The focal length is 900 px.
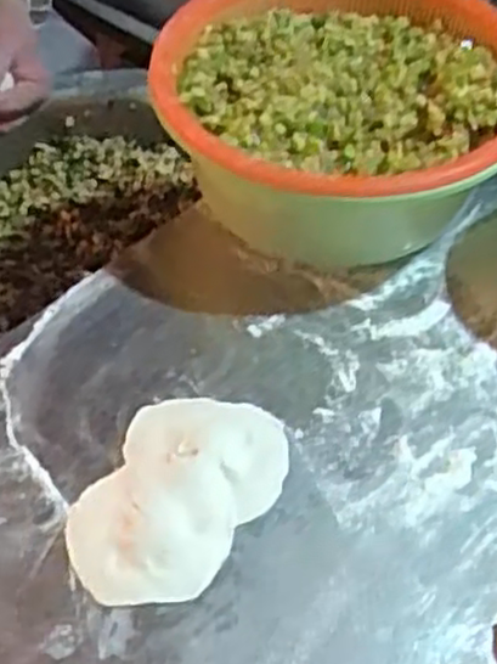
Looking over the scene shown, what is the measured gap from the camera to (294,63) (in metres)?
0.695

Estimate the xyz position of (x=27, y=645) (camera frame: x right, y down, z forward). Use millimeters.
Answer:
(-122, 172, 488)

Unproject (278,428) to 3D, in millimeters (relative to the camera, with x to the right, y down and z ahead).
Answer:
(20, 63, 584)

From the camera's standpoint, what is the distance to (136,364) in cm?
61.8

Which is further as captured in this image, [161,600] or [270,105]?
[270,105]

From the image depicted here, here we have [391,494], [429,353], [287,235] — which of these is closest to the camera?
[391,494]

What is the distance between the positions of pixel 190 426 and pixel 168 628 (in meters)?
0.130

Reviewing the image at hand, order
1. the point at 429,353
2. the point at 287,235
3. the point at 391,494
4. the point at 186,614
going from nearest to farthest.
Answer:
the point at 186,614
the point at 391,494
the point at 429,353
the point at 287,235

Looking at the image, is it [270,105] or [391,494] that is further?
[270,105]

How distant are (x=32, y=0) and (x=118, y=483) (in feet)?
1.827

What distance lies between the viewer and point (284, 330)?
2.089ft

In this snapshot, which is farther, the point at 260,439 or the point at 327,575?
the point at 260,439

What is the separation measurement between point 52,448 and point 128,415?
53mm

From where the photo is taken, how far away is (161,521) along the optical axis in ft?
1.729

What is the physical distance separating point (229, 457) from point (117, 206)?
464 mm

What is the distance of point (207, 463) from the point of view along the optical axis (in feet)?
1.813

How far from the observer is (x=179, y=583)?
509 mm

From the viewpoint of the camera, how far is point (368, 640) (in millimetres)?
494

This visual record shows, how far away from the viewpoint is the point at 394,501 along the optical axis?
551 millimetres

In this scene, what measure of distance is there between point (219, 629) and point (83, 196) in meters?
0.572

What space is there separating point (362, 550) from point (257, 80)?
0.354 m

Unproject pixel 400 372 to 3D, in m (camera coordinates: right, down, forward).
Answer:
(0.102, 0.028, 0.614)

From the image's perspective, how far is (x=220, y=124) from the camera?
653mm
